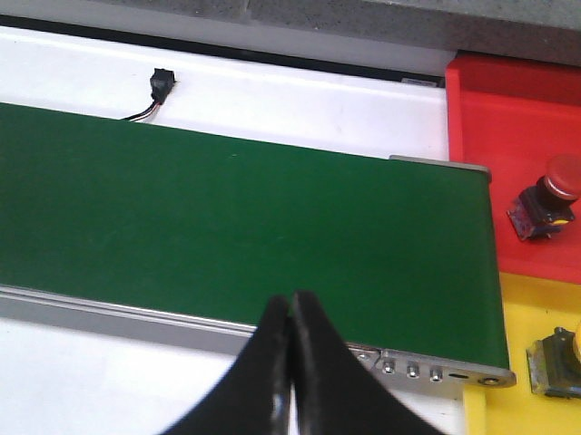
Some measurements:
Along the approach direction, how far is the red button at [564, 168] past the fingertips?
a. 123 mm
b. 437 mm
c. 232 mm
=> c
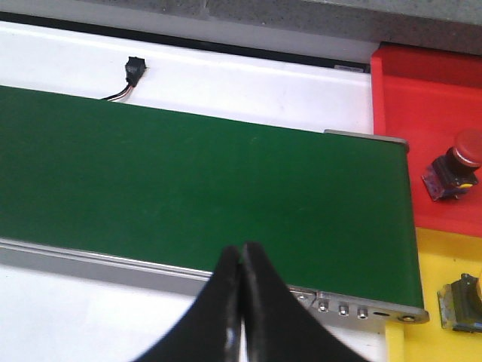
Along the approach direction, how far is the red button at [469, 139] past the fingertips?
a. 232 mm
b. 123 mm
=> a
